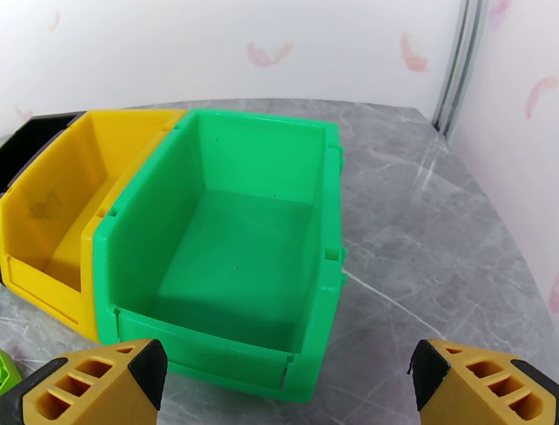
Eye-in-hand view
I'd like to know the distance between the empty green container seen at <237, 266> and the yellow container seen at <62, 210>.
The distance separating the empty green container seen at <237, 266> and the yellow container seen at <62, 210> is roughly 17.2 centimetres.
Determine whether the yellow container seen at <62, 210> is positioned at a distance of less than 30 centimetres from the camera. Return a boolean.
true
Checking: how far is the empty green container seen at <237, 266> from my camera right now?
The camera's distance to the empty green container seen at <237, 266> comes out to 20.9 centimetres.
Length of the straight line joining the spot at pixel <507, 173> and the spot at pixel <485, 144>?
Measured point to point, the spot at pixel <507, 173> and the spot at pixel <485, 144> are 6.3 centimetres apart.
Now determine: the spot at pixel <507, 173> or the spot at pixel <95, 149>, which is farther from the camera?
Out of the spot at pixel <507, 173> and the spot at pixel <95, 149>, the one further from the camera is the spot at pixel <507, 173>.
Pick the farther one: the spot at pixel <492, 214> or the spot at pixel <184, 147>.
Looking at the spot at pixel <492, 214> and the spot at pixel <184, 147>, the one further back is the spot at pixel <492, 214>.
how far between the spot at pixel <184, 147> and the spot at pixel <492, 214>
A straight line from the spot at pixel <184, 147> to the spot at pixel <492, 214> would be 32.0 centimetres long.
In this picture, how far from the camera is the spot at pixel <485, 144>?
The spot at pixel <485, 144> is at a depth of 35.5 centimetres.
